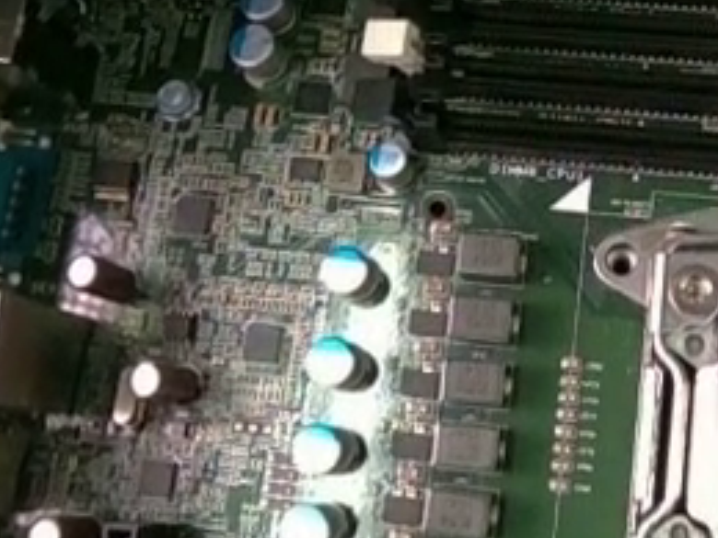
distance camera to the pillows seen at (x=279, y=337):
Not found.
green motherboard pixel:
(x=255, y=373)
camera range to the point at (x=506, y=183):
187 mm.
